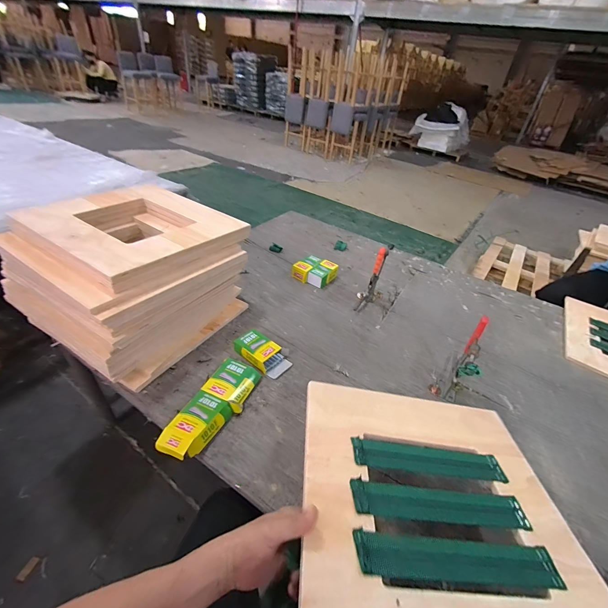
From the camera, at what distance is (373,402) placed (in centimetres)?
59.7

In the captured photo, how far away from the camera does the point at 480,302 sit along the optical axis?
116.4 cm

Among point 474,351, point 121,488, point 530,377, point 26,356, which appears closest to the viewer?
point 474,351

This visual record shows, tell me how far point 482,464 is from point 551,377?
0.581 meters

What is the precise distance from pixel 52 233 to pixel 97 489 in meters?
0.846

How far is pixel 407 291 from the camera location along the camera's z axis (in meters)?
1.207

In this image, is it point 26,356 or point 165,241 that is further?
point 26,356

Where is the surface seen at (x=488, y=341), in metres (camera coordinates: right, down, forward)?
(0.613, 0.122, 1.005)

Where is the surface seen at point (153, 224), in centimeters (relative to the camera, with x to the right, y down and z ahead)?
(-47.1, -24.9, 97.1)

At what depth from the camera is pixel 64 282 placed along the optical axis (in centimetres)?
65.7

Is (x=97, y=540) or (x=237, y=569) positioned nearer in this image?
(x=237, y=569)

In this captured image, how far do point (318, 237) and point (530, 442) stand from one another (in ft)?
3.495

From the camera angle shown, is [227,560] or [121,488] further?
[121,488]

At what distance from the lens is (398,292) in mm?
1182

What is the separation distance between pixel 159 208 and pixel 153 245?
33.6cm

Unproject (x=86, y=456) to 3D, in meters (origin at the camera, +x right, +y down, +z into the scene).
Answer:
(-0.772, 0.538, 1.126)

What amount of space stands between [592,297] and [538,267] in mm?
1117

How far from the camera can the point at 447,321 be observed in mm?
1083

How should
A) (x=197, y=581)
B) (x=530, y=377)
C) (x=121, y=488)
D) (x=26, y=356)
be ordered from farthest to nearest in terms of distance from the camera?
(x=26, y=356) > (x=121, y=488) > (x=530, y=377) > (x=197, y=581)

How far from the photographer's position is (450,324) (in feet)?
3.505

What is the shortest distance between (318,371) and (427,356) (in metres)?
0.341

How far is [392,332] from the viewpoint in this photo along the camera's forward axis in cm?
98.5

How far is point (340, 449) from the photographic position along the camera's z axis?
512mm
